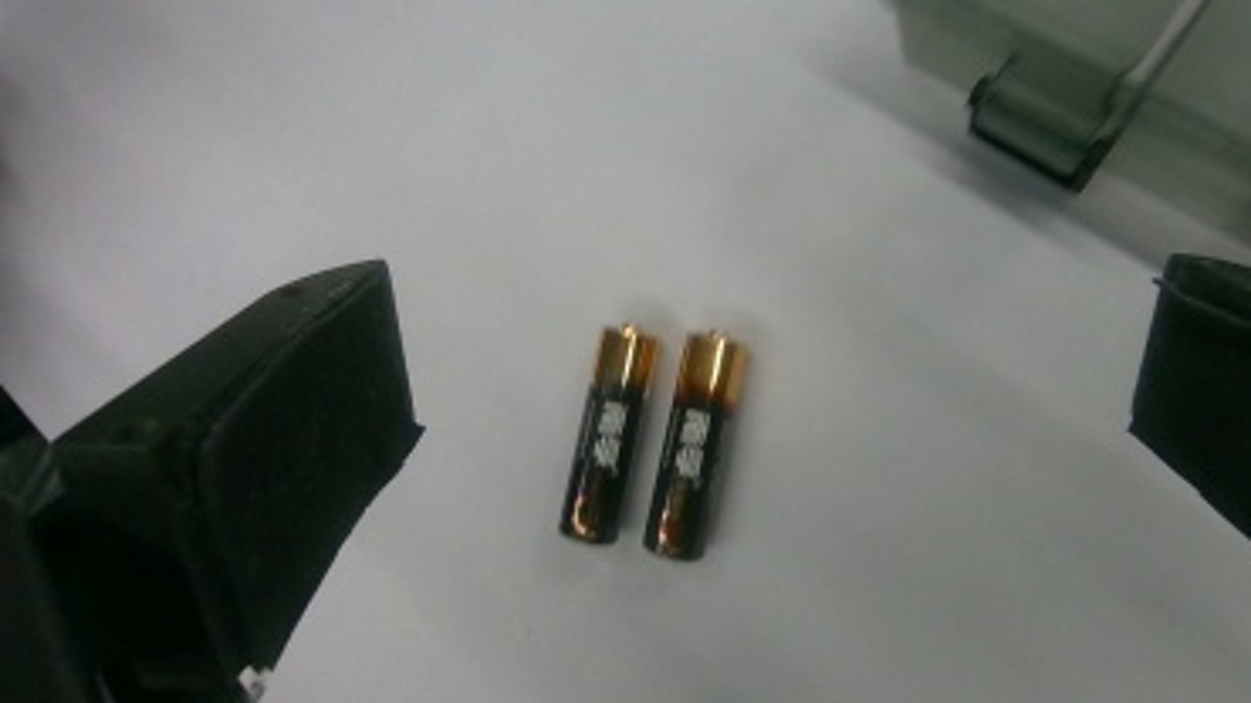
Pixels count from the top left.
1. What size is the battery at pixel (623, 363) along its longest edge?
4.9 centimeters
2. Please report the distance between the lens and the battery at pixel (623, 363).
16.9 centimeters
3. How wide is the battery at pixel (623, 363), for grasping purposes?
1.2 centimeters
